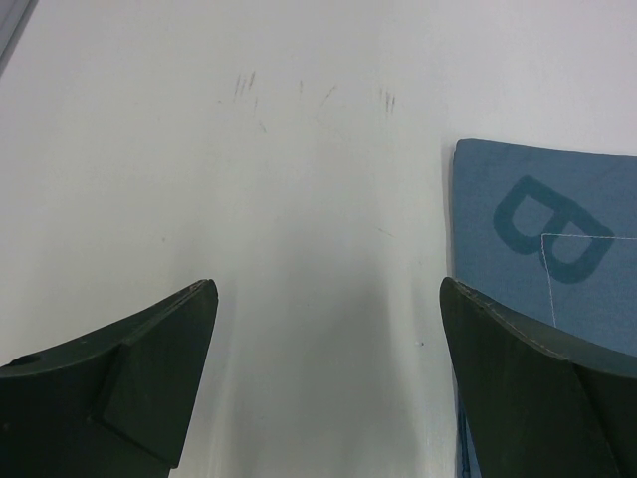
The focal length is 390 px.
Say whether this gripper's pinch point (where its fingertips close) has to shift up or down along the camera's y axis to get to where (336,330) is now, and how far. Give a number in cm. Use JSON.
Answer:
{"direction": "down", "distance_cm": 2.4}

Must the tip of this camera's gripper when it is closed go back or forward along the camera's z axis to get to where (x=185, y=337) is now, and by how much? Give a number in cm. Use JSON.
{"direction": "back", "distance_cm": 3.0}

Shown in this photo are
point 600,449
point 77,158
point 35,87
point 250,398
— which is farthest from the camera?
point 35,87

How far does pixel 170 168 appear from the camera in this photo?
22.6 cm

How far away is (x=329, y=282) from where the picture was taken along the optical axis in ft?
0.65

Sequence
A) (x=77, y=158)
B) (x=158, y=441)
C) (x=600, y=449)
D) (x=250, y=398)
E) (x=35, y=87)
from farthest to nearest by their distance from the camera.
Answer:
(x=35, y=87) > (x=77, y=158) > (x=250, y=398) > (x=158, y=441) > (x=600, y=449)

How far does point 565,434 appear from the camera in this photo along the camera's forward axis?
70 millimetres

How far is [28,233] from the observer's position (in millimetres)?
212

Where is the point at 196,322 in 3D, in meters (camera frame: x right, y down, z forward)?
(-0.042, 0.027, 0.128)

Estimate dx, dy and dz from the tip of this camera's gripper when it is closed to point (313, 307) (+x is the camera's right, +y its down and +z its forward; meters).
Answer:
(-0.006, 0.014, 0.042)

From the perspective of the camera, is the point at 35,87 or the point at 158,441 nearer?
the point at 158,441

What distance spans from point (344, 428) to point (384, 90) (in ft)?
0.64

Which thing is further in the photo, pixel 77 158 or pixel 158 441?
pixel 77 158

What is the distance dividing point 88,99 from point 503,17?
0.946 ft

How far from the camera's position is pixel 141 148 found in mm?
233

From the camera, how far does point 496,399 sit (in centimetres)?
9.9

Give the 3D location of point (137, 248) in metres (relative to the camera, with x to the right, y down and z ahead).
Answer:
(-0.099, 0.005, 0.206)

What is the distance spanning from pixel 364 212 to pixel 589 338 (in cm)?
12.4

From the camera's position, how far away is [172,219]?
0.21 meters

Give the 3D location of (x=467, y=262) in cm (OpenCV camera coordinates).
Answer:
(7.3, 1.2, 19.8)

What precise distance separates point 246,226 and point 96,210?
0.09 metres

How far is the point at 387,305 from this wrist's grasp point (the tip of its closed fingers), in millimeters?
53

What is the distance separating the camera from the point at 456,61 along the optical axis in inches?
10.05

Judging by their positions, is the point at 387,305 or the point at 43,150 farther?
the point at 43,150

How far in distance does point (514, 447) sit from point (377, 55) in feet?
0.79

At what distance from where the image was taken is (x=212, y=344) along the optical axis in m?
0.19

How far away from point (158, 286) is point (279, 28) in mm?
195
